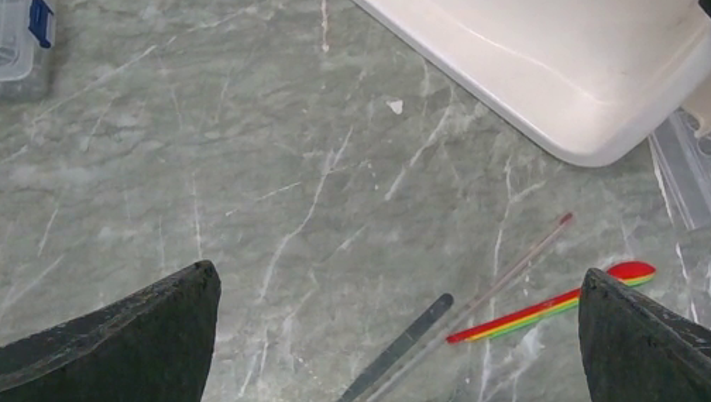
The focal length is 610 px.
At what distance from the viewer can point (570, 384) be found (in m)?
0.363

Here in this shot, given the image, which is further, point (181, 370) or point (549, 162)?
point (549, 162)

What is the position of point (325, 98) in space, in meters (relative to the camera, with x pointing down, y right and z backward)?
(-0.072, -0.020, -0.430)

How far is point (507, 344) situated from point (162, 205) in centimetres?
23.6

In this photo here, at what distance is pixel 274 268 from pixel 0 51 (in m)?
0.212

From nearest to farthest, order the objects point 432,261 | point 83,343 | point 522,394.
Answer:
point 83,343
point 522,394
point 432,261

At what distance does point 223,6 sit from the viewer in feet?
1.496

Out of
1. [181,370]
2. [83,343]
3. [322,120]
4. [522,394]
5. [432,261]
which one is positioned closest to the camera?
[83,343]

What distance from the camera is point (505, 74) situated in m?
0.425

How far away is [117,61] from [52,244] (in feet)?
0.438

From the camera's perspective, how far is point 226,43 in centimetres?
44.6

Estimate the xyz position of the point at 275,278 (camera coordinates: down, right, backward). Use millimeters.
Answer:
(49, -49, -389)

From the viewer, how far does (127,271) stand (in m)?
0.392

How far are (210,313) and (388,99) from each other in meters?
0.305

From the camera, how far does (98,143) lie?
1.383ft

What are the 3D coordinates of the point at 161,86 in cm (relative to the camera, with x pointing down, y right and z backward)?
(-7.8, -13.2, -43.5)

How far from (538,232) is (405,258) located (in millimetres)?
91

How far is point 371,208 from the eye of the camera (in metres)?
0.403

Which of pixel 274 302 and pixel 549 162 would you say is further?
pixel 549 162

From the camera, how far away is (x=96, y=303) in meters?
0.386

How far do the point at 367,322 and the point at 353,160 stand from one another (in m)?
0.109

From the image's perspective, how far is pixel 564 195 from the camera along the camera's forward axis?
40.3cm

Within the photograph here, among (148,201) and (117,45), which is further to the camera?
(117,45)
